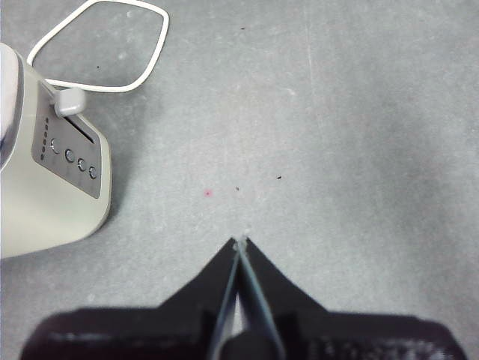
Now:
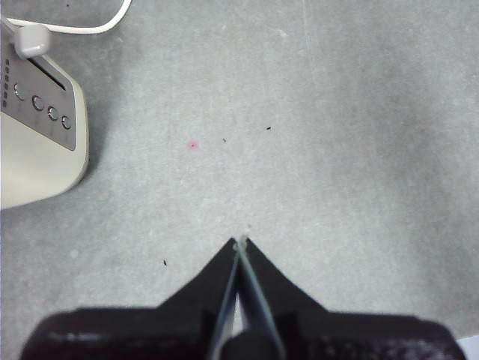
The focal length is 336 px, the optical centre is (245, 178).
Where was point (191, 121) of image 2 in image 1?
[206, 170]
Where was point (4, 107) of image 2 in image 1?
[42, 160]
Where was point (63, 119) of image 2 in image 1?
[90, 170]
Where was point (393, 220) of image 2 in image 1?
[402, 268]
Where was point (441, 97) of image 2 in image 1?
[443, 150]
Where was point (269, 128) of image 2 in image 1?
[279, 177]
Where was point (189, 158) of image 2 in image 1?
[204, 205]
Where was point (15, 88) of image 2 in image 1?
[51, 143]
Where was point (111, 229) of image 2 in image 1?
[127, 274]
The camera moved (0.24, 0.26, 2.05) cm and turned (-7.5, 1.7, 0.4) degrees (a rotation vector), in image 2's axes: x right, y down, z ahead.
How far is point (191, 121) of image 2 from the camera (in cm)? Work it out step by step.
Match in image 1: (206, 170)
Lens distortion: small
Corrected for the turn = (206, 170) rotated by (7.5, -1.7, -0.4) degrees = (195, 126)
Parallax in y = 126 - 121 = 5 px, too small to triangulate
Depth ~ 39.2 cm
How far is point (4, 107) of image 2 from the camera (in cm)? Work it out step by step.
Match in image 1: (42, 160)
Lens distortion: small
Corrected for the turn = (42, 160) rotated by (7.5, -1.7, -0.4) degrees = (25, 116)
Parallax in x = 25 - 4 = 21 px
Pixels from centre = 25 - 245 = -220 px
Depth = (focal length * move right - pixels from centre * move ahead) / parallax = (336 * 0.24 - (-220) * 2.05) / 21 = (80.64 - (-451)) / 21 = 531.64 / 21 = 25.3 cm
